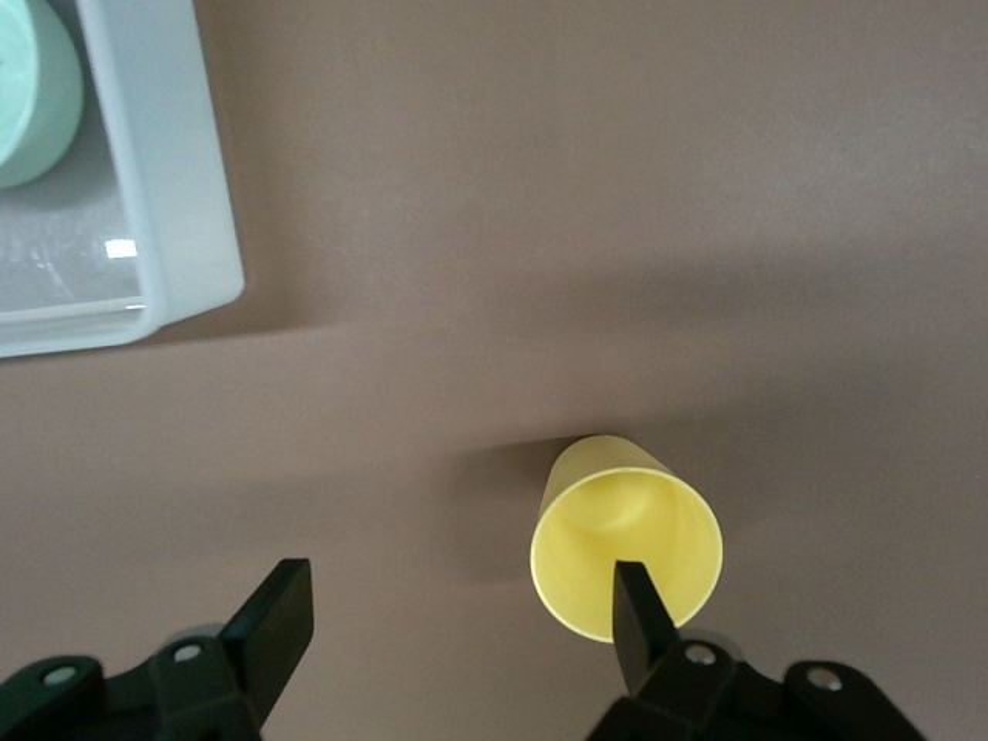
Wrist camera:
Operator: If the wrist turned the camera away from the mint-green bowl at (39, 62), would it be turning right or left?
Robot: right
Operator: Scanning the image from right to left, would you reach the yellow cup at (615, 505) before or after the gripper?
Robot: before
